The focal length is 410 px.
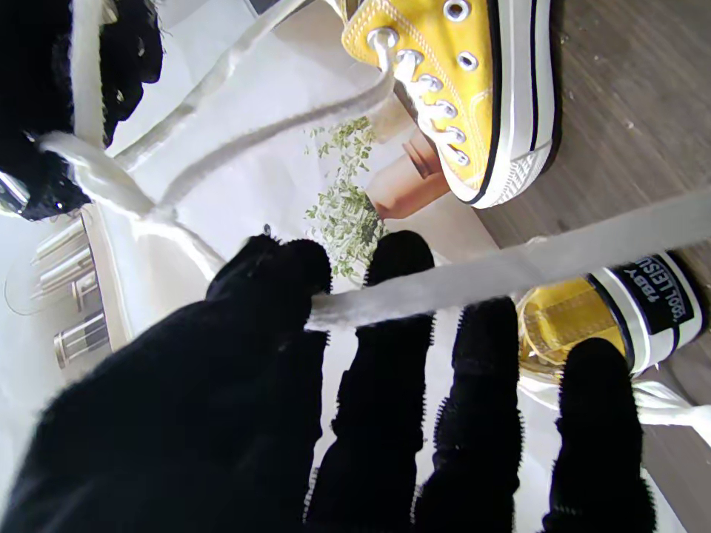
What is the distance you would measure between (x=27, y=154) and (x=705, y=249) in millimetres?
252

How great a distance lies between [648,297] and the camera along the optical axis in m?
0.161

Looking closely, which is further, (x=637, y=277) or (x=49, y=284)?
(x=49, y=284)

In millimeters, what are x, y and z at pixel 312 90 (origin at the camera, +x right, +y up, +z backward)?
(-65, 262, -621)

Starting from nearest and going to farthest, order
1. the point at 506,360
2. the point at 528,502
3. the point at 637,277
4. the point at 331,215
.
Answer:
the point at 506,360
the point at 637,277
the point at 528,502
the point at 331,215

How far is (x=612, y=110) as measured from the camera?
6.10 inches

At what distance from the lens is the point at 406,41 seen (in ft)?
0.491

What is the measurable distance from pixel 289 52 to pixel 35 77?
55.4 centimetres

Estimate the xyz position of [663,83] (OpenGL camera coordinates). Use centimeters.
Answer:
(9.4, 5.5, -12.3)

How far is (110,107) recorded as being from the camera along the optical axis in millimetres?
181

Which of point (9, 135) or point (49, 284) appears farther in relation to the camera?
point (49, 284)

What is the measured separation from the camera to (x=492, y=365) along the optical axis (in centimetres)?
11.6

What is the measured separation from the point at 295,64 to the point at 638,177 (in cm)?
59.0

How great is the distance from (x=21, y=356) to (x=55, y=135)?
2.348 ft

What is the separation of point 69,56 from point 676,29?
20.1 cm

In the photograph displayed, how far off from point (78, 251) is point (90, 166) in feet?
2.147

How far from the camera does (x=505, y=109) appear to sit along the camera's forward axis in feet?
0.566

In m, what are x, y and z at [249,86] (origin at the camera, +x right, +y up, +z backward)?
(-0.166, 0.282, -0.655)

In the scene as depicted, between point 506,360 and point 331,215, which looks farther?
point 331,215

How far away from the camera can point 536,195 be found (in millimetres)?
283

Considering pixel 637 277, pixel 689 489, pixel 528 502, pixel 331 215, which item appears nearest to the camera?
pixel 637 277

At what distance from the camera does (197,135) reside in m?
0.666

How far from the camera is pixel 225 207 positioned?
0.627 meters
